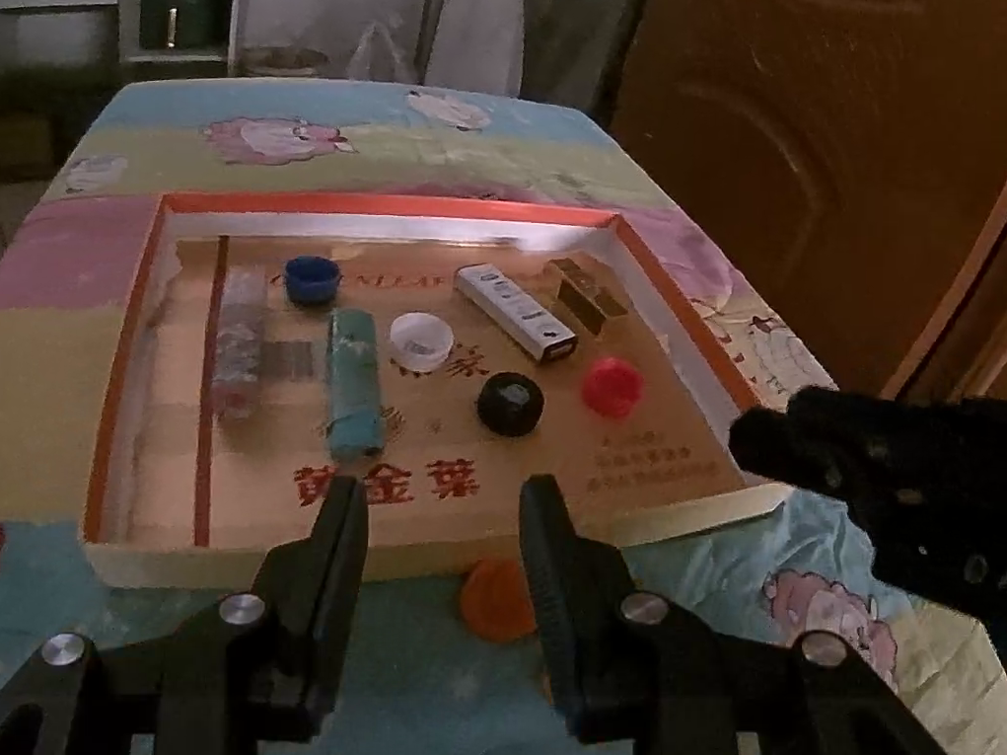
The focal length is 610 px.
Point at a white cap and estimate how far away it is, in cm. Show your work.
Pixel: (421, 340)
Edges: (389, 342), (454, 342)
Span in pixels = 454 - 389 = 65 px
Physical span ≈ 3.1 cm
Distance from the camera = focal length · physical span / span in pixels = 610 · 3.1 / 65 = 29.1 cm
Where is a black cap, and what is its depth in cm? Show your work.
Pixel: (510, 405)
Edges: (475, 405), (543, 405)
Span in pixels = 543 - 475 = 68 px
Physical span ≈ 3.1 cm
Distance from the camera = focal length · physical span / span in pixels = 610 · 3.1 / 68 = 27.8 cm
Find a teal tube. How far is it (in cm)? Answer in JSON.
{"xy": [354, 383], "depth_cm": 26.0}
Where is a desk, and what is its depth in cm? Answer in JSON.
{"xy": [357, 151], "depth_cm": 47.7}
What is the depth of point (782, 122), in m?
0.70
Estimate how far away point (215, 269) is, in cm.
32.3
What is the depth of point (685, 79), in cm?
93.0
